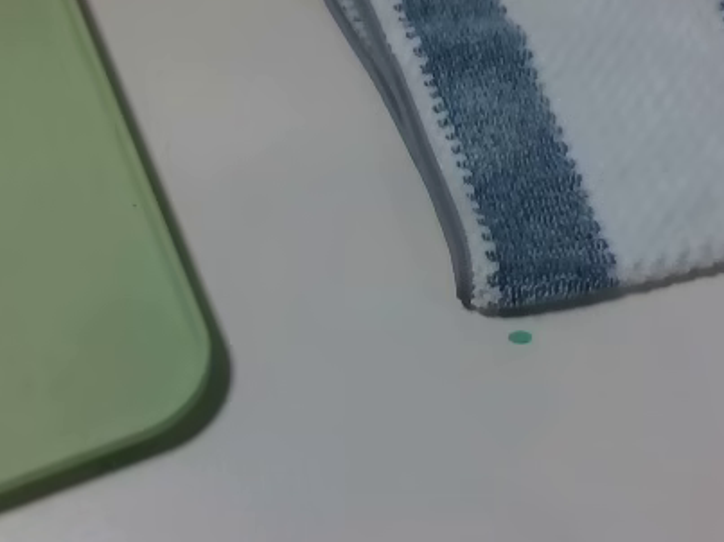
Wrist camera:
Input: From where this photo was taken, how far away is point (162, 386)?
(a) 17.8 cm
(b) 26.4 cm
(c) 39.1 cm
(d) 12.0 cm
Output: c
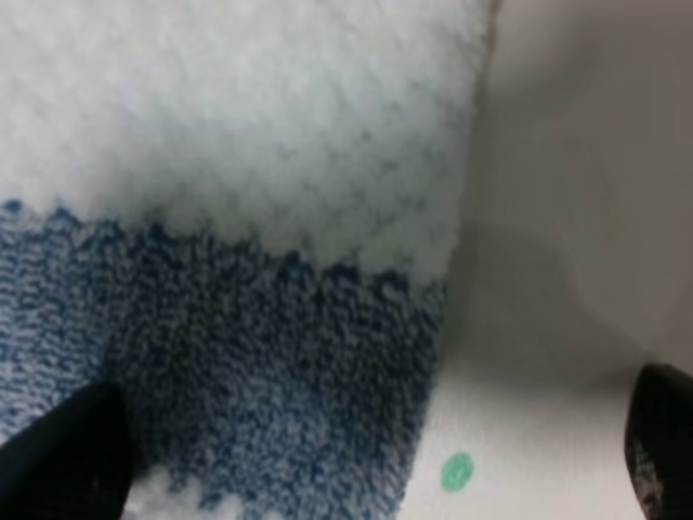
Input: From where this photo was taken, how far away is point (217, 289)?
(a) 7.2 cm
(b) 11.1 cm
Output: b
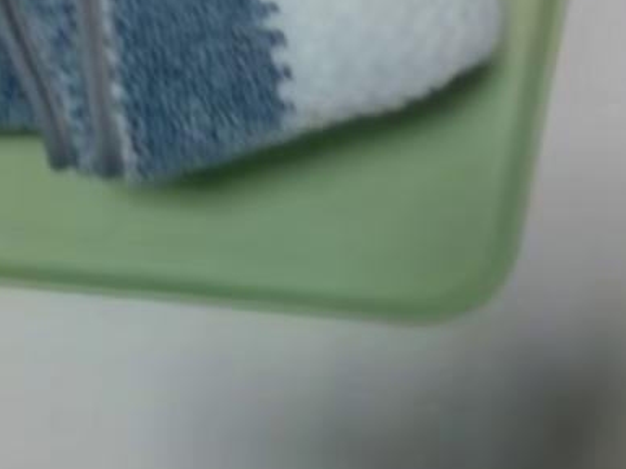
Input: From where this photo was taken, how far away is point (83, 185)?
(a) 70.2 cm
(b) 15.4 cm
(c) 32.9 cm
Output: c
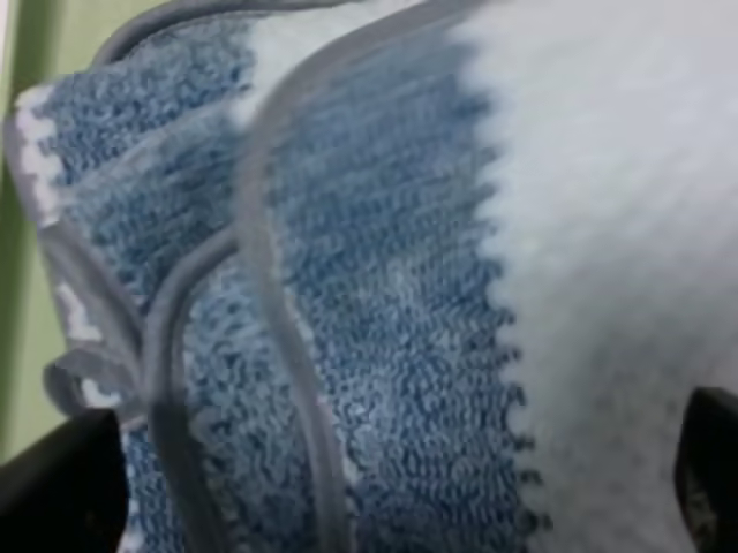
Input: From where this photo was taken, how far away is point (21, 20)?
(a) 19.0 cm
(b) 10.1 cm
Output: a
